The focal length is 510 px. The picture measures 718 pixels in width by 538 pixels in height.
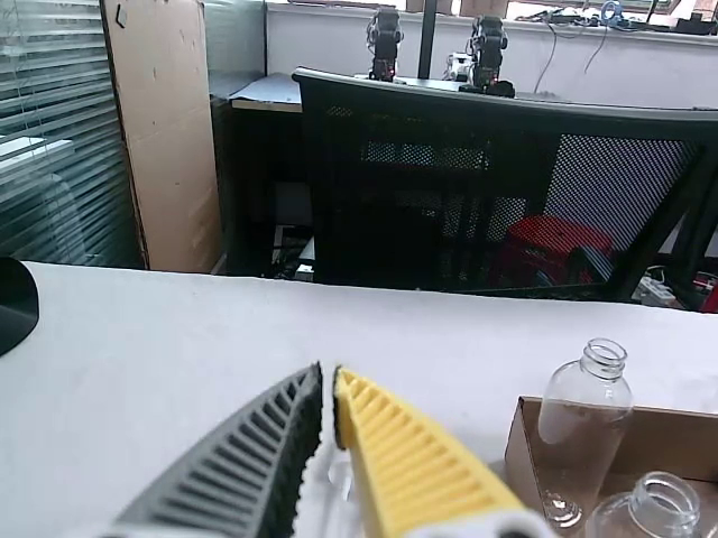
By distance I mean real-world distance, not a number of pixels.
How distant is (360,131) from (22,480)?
538mm

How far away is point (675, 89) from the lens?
2005 mm

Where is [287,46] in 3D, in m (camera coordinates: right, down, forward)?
(-0.330, -0.995, 2.256)

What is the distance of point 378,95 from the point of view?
0.63 meters

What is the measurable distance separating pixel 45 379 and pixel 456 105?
0.52 m

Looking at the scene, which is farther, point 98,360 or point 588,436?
point 98,360

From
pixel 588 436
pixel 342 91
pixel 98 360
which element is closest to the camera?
pixel 588 436

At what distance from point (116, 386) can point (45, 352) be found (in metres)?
0.09

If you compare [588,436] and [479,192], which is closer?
[588,436]

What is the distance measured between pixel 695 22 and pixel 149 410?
2.33m

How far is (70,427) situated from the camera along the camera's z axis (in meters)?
0.38

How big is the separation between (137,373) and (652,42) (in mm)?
2219

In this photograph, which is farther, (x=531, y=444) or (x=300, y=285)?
(x=300, y=285)

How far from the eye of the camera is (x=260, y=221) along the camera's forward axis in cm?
207.6

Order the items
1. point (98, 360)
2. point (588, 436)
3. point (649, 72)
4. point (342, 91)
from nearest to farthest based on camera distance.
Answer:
point (588, 436) → point (98, 360) → point (342, 91) → point (649, 72)

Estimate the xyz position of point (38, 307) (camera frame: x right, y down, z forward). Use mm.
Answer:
(-320, 37, 503)

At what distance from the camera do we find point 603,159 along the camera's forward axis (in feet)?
2.22

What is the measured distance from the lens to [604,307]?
21.98 inches

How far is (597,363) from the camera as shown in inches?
10.88

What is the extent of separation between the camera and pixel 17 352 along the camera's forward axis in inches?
17.85

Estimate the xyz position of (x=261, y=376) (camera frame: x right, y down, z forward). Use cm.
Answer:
(-8.6, 9.2, 43.6)

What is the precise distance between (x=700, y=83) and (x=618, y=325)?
1.97 meters

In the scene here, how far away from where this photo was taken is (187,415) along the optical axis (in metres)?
0.39
